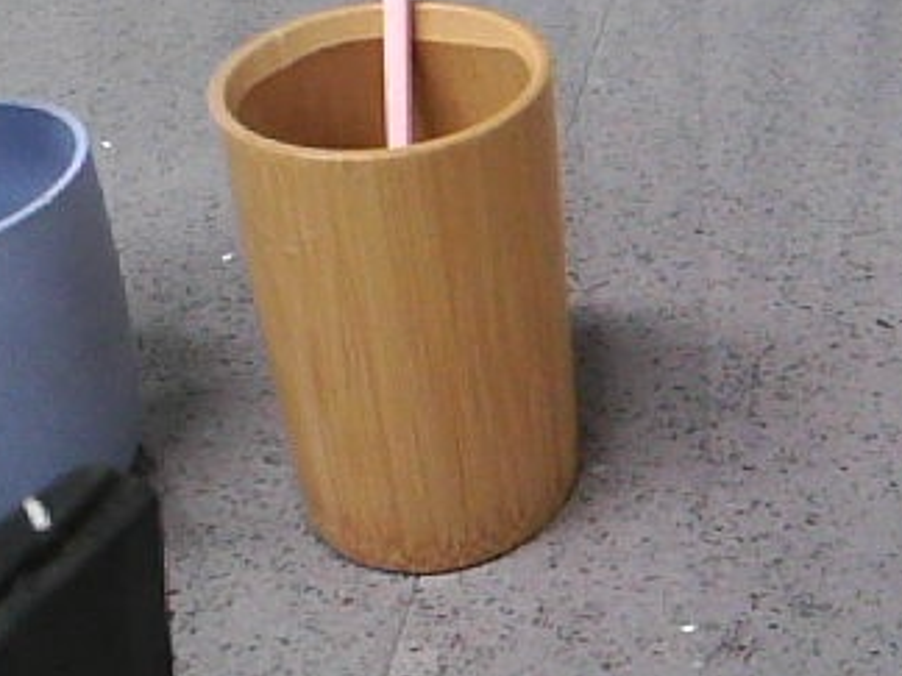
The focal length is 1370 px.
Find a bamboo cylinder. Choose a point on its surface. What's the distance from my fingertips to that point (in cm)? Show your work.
Where the fingertips would meet: at (613, 555), depth ≈ 11.7 cm
Bamboo cylinder: at (410, 279), depth ≈ 30.9 cm
Ahead = object depth - fingertip depth = 30.9 - 11.7 = 19.2 cm
Right of the fingertips ≈ -4.1 cm
Down from the fingertips ≈ -0.9 cm
Straight-line distance = sqrt(ahead^2 + right^2 + down^2) = sqrt(19.2^2 + (-4.1)^2 + (-0.9)^2) = 19.7 cm
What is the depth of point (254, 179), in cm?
30.6
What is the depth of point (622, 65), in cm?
59.4
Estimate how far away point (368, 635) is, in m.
0.347
